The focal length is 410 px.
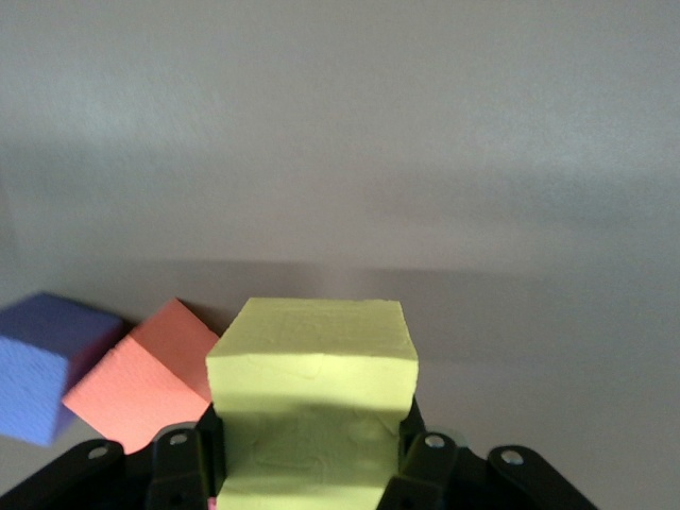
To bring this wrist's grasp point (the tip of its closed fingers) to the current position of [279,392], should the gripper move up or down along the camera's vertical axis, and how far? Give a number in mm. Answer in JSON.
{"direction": "up", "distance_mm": 23}

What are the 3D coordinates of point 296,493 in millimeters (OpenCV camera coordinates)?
(-15, 74, 130)

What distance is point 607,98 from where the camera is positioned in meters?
0.247

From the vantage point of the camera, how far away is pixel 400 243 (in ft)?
0.880

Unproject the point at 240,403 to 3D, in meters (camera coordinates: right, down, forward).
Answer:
(-0.031, 0.043, 0.124)

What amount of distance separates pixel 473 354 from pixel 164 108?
10.11 inches

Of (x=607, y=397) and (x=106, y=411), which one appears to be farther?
(x=607, y=397)

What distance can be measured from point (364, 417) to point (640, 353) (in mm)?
263

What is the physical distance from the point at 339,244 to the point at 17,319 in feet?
0.635

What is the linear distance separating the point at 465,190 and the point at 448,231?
0.090 ft

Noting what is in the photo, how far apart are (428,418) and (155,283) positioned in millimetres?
214

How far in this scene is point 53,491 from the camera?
0.091 meters

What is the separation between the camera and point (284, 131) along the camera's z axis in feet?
0.821

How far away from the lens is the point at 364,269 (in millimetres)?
272

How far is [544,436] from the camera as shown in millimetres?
305

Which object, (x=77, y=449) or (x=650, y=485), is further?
(x=650, y=485)

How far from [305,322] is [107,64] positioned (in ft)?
0.680

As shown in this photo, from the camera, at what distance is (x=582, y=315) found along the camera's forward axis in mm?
282

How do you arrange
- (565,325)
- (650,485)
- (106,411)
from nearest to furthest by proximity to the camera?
(106,411)
(565,325)
(650,485)

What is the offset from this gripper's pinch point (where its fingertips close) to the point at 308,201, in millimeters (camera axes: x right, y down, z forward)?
(-12, -99, 97)

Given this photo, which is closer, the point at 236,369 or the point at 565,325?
the point at 236,369

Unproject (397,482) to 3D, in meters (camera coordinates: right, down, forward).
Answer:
(0.012, 0.049, 0.090)

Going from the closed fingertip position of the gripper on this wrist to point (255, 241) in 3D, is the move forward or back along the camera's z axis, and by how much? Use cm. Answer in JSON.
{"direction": "forward", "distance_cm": 10.3}

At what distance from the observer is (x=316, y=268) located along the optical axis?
272 millimetres

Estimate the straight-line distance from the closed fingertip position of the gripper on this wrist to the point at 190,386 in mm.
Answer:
97

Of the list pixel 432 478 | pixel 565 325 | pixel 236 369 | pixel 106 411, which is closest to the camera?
pixel 432 478

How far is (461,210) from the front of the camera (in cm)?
26.3
